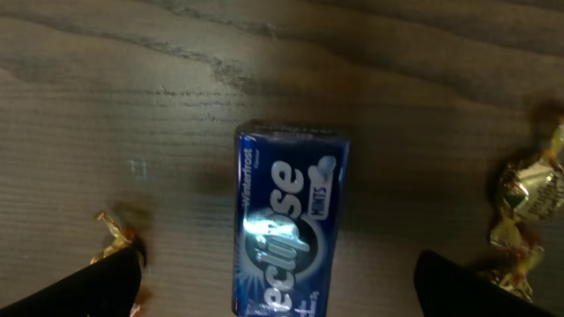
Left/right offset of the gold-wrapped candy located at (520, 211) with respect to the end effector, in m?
Right: 0.094 meters.
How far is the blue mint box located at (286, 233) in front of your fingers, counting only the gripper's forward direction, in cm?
0.6 centimeters.
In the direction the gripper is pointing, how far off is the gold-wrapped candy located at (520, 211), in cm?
1.8 centimeters.
